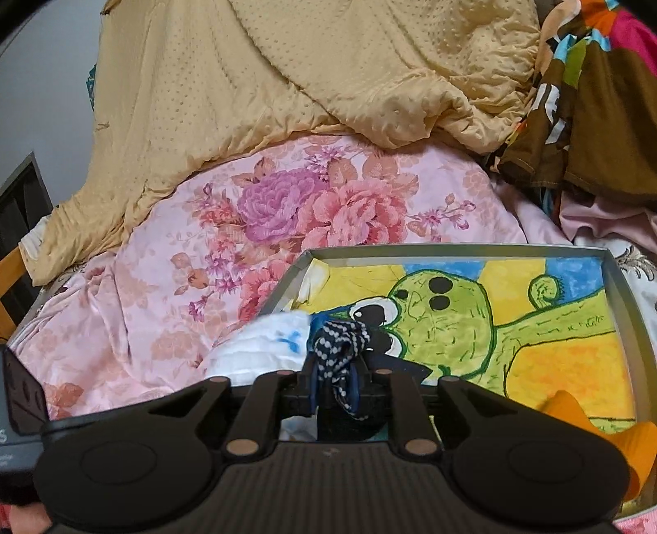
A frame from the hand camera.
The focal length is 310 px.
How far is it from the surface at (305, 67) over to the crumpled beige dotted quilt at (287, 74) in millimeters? 37 millimeters
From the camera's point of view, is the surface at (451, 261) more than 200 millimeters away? Yep
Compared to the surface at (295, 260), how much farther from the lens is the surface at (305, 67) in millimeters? 82 millimeters
